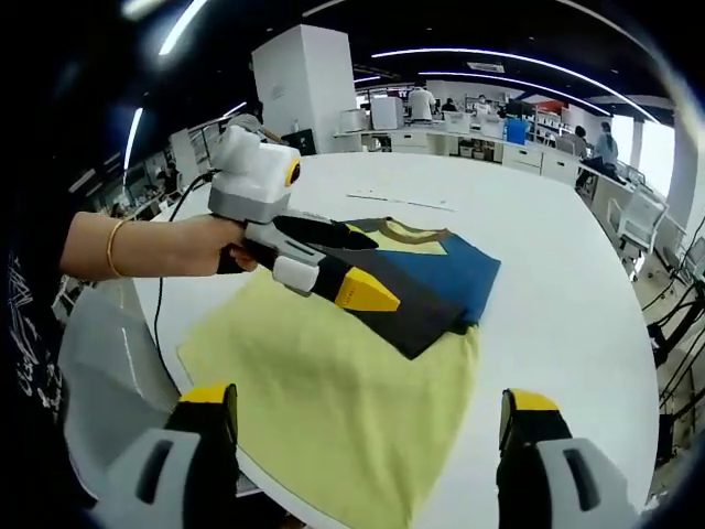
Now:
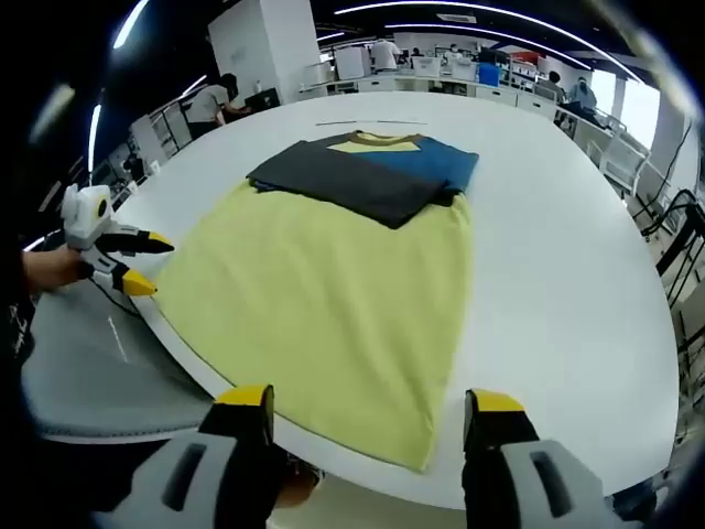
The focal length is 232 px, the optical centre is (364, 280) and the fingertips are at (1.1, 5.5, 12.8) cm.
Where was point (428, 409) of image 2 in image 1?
[410, 512]
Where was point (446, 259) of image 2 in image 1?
[449, 396]
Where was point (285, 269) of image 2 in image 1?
[309, 376]
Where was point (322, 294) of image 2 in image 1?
[340, 411]
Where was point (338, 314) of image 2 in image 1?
[353, 437]
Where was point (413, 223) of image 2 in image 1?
[427, 354]
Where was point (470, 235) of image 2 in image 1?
[475, 373]
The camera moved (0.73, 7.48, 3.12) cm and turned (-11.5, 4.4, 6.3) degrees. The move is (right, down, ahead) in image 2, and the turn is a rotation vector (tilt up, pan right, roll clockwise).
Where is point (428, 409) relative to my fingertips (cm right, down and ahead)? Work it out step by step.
In image 1: (410, 512)
Lens distortion: too large to triangulate
Estimated depth ≈ 11.4 cm
Right of the camera ≈ 3.7 cm
Down from the camera ≈ 7.3 cm
From the fingertips = (right, down, depth) - fingertips = (3.7, 7.3, 11.4) - (1.1, 5.5, 12.8) = (2.6, 1.8, -1.4) cm
Is that point where the fingertips would close? maybe
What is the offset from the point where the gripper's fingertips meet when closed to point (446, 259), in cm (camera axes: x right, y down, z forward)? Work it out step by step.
In image 1: (449, 396)
Lens distortion: too large to triangulate
Estimated depth ≈ 17.2 cm
Right of the camera ≈ 6.4 cm
Down from the camera ≈ -1.7 cm
From the fingertips = (right, down, depth) - fingertips = (6.4, -1.7, 17.2) - (1.1, 5.5, 12.8) = (5.3, -7.2, 4.4) cm
Is that point where the fingertips would close? no
